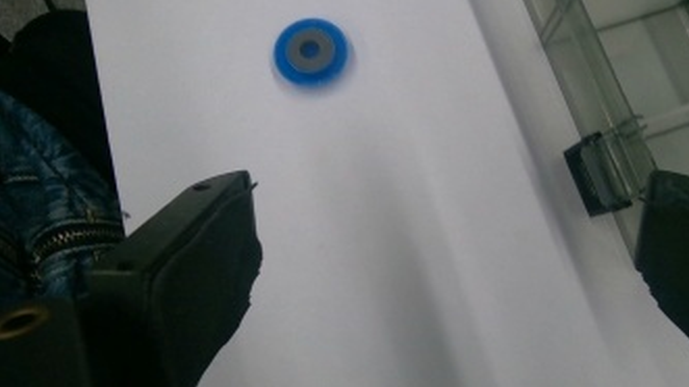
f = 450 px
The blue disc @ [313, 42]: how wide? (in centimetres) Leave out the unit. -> 2.8
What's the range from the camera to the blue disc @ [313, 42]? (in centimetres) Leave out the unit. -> 17.9
